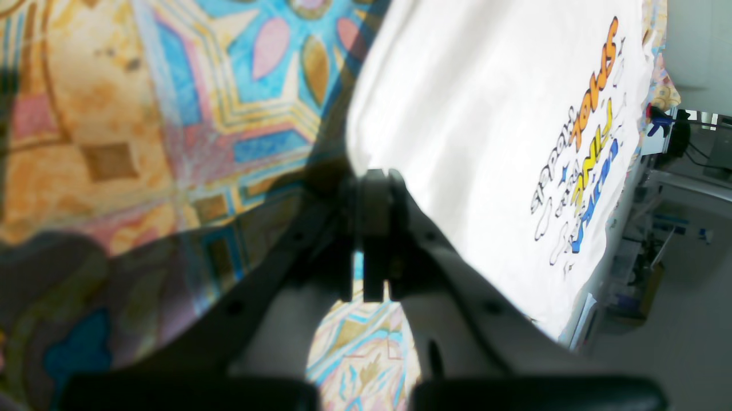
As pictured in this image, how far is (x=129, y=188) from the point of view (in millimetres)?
69

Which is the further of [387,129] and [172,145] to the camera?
[387,129]

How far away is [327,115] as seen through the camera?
0.324 ft

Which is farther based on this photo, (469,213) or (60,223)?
(469,213)

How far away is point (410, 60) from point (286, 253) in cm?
8.3

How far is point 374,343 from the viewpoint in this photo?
0.15m

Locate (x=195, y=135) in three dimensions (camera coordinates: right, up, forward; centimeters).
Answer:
(-4.2, 1.8, 7.4)

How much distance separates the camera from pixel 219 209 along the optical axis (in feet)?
0.27

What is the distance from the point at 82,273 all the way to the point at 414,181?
0.363ft

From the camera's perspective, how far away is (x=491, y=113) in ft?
0.54

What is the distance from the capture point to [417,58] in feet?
0.38

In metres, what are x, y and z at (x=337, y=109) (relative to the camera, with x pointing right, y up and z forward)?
(-0.011, 0.032, 0.101)

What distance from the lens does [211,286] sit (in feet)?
0.28

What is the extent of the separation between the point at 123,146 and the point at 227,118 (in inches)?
0.89

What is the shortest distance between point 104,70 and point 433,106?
108mm

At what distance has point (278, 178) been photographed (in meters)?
0.09

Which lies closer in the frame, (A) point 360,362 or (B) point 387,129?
(B) point 387,129

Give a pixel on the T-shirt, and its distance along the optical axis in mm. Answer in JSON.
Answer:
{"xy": [486, 113], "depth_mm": 163}
